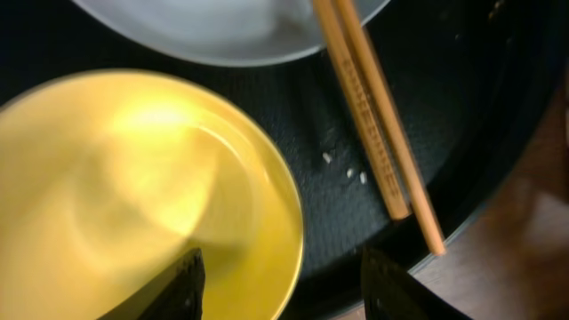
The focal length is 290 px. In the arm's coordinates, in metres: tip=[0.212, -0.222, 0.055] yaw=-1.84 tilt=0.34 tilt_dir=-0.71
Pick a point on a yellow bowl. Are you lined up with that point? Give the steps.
Yellow bowl: at (145, 174)
Where the gripper would land: (268, 214)
Gap right in the image ≈ -0.059 m
Gap up in the image ≈ 0.019 m
Image right, in the arm's axes = (cos(yaw), sin(yaw)) = (cos(-1.84), sin(-1.84)) = (-0.266, -0.964)
Image up, in the arm's axes = (-sin(yaw), cos(yaw)) = (0.964, -0.266)
Move = gap right × image right + gap up × image up = -0.059 × (-0.266, -0.964) + 0.019 × (0.964, -0.266) = (0.034, 0.052) m
New position = tip + move = (0.212, -0.222) + (0.034, 0.052) = (0.246, -0.170) m
Distance to move = √(0.034² + 0.052²) = 0.062 m
Lined up (within 0.02 m)? 0.062 ≥ 0.02, so no
